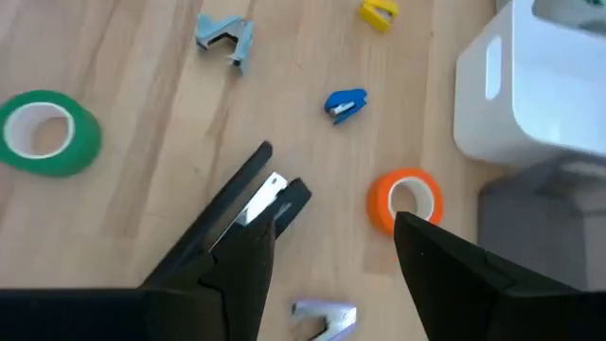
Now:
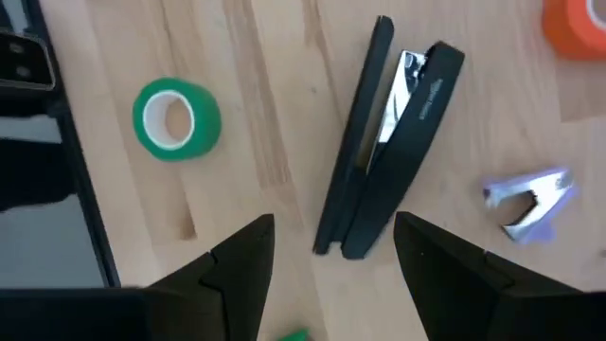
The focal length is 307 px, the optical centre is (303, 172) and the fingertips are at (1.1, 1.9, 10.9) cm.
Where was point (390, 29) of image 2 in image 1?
[269, 153]
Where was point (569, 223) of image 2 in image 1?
out of view
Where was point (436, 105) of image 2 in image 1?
[281, 221]
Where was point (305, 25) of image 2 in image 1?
[213, 120]
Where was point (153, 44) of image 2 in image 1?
[72, 63]
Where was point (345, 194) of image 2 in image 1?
[177, 266]
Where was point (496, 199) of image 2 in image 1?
[300, 316]
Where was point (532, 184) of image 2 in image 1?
[328, 311]
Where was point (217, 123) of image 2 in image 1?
[91, 155]
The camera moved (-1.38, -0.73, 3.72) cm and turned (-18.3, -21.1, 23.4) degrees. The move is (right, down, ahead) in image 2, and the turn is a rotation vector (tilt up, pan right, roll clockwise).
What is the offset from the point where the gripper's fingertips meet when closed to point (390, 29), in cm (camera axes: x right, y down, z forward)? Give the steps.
In image 1: (269, 153)
Lens distortion: small
With the camera's turn undone = (269, 153) rotated by (18.3, 21.1, -23.4) degrees = (356, 42)
Parallax in x = 356 − 390 = -34 px
Pixels from centre = 356 − 303 = 53 px
Depth = (focal length × move right − pixels from centre × move ahead) ÷ parallax = (307 × (-1.38) − 53 × 3.72) ÷ (-34) = (-423.66 − 197.16) ÷ (-34) = -620.82 ÷ (-34) = 18.3 cm
Right of the camera = (x − centre x) × depth ÷ focal length = (390 − 303) × 18.3 ÷ 307 = 5.2 cm
Down from the camera = (y − centre y) × depth ÷ focal length = (29 − 172) × 18.3 ÷ 307 = -8.5 cm
From the fingertips = (right, down, depth) − fingertips = (5.2, -8.5, 18.3) − (1.1, 1.9, 10.9) = (4.1, -10.4, 7.4) cm
Between the fingers? no
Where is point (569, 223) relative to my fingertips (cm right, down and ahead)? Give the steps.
In image 1: out of view, so can't triangulate
Estimated depth ≈ 20.5 cm
Right of the camera ≈ 18.0 cm
Down from the camera ≈ 3.4 cm
From the fingertips = (right, down, depth) − fingertips = (18.0, 3.4, 20.5) − (1.1, 1.9, 10.9) = (16.9, 1.5, 9.6) cm
Between the fingers? no
